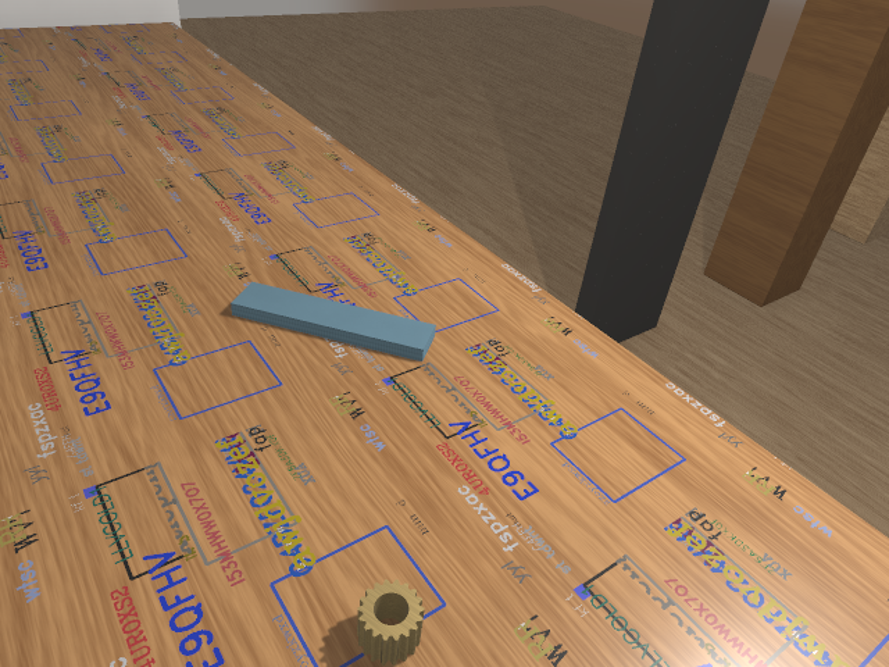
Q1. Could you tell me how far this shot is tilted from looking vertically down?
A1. 54°

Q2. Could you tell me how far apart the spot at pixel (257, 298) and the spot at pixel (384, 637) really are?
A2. 252 mm

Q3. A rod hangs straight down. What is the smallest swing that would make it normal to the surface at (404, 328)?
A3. 0°

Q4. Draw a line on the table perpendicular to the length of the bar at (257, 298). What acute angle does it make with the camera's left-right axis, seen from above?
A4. 79°

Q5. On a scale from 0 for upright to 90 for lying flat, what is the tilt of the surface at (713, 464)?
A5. 90°

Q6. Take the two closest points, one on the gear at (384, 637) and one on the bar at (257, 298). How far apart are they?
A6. 165 mm

